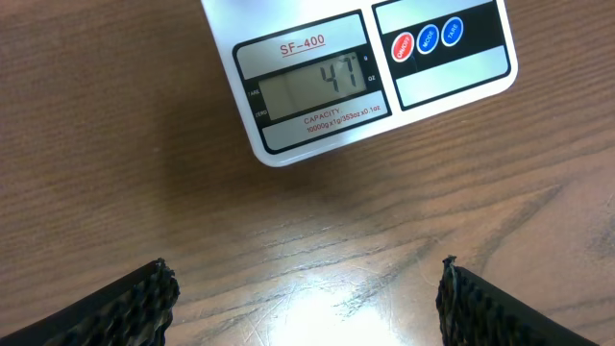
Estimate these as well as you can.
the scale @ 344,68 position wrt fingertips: right: 0.7 inches, up: 2.0 inches, forward: 3.6 inches
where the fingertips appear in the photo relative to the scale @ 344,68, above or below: below
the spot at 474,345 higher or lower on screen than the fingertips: lower
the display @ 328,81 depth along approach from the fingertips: 3.4 inches
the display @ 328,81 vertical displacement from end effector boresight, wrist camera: up: 1.8 inches
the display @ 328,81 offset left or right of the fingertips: right: 0.4 inches
